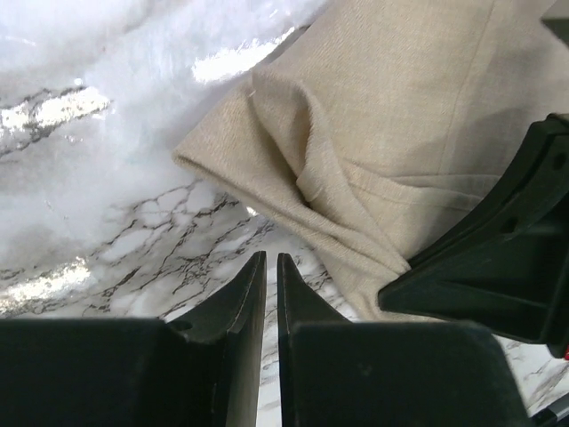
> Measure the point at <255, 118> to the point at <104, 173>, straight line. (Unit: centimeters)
6.8
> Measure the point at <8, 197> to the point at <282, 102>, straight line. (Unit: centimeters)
11.5
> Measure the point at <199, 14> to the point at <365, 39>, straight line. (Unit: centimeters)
7.5
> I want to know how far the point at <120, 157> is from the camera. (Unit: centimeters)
14.7
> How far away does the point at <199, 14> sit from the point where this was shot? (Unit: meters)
0.141
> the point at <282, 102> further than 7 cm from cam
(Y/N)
Y
